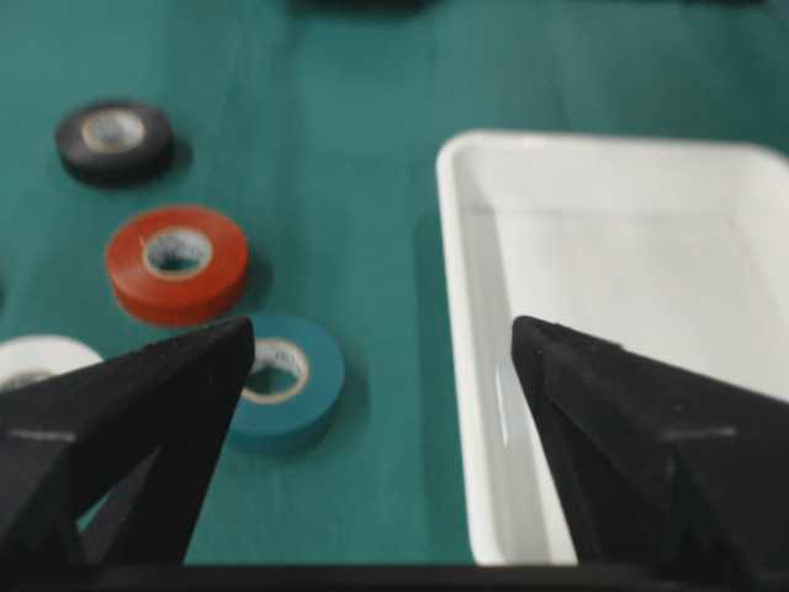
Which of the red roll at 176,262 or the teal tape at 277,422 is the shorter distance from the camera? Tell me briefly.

The teal tape is the nearer one.

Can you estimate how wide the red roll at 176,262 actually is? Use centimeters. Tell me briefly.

The red roll at 176,262: about 7.0 centimetres.

